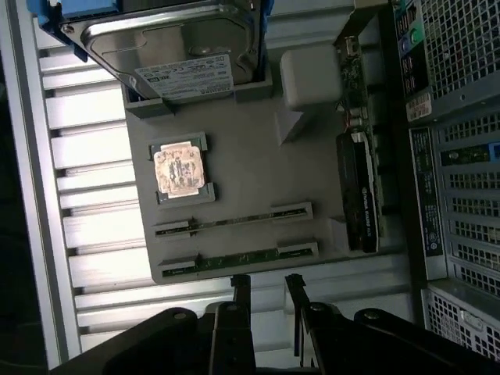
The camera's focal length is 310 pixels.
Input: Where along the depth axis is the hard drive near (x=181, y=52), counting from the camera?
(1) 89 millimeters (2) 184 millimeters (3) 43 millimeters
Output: 2
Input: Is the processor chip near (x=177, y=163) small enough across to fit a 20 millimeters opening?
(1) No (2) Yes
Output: 1
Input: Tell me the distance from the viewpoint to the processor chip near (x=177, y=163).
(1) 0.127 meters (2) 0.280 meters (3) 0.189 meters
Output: 2
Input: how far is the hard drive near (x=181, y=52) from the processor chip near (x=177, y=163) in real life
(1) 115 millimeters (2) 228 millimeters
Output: 1
